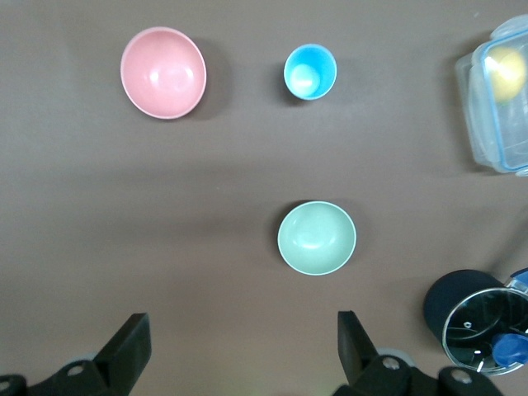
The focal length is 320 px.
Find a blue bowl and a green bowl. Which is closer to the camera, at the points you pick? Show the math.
Blue bowl: at (310, 68), depth ≈ 53.2 cm
Green bowl: at (316, 239), depth ≈ 59.2 cm
Comparison: 53.2 < 59.2
Closer to the camera: blue bowl
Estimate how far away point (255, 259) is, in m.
0.61
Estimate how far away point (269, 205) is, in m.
0.59
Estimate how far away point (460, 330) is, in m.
0.57
